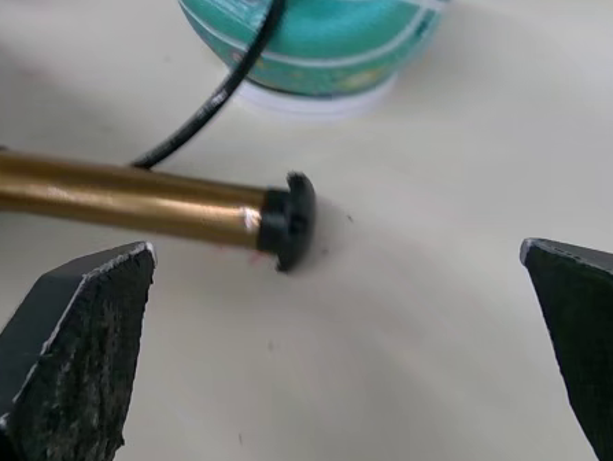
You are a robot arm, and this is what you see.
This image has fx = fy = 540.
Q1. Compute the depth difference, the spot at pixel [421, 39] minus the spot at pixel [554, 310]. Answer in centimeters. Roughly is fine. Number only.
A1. 20

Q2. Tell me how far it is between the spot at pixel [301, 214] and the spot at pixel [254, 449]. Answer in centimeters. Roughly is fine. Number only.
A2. 10

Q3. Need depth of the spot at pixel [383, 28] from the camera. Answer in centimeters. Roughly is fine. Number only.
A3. 27

